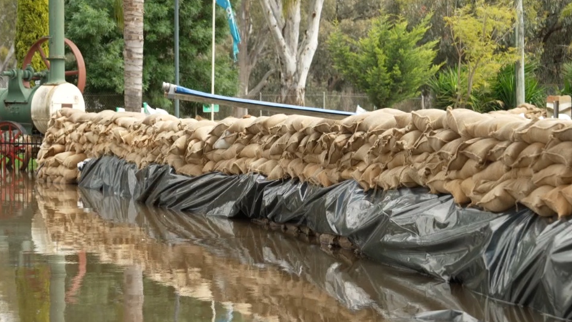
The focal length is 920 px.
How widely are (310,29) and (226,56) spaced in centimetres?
382

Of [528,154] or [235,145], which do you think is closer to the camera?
[528,154]

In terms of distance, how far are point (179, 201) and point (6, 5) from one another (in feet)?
118

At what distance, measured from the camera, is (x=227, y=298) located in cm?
595

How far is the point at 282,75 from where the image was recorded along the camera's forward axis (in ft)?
102

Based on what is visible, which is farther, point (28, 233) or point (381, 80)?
point (381, 80)

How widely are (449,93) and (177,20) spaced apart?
13.5 meters

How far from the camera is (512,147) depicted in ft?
19.8

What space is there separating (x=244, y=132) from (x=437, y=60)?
31.6 m

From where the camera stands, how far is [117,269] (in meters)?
6.90

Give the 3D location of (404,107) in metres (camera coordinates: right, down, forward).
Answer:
(4.41, -2.02, 34.75)

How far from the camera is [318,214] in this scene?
8422 mm

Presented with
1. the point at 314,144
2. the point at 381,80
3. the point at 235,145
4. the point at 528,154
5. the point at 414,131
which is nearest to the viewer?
the point at 528,154

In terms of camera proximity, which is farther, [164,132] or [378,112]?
[164,132]

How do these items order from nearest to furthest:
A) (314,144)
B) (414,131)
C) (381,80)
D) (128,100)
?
1. (414,131)
2. (314,144)
3. (128,100)
4. (381,80)

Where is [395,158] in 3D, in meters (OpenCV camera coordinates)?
(0.89, -0.02, 7.52)

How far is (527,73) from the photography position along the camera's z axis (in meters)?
29.4

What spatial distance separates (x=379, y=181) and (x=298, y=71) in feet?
78.1

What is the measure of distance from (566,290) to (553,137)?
96cm

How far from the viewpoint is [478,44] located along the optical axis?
3056 cm

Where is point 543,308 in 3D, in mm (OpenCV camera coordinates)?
(1511, 864, 5450)

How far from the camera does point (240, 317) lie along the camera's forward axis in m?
5.40

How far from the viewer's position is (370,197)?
7751 millimetres
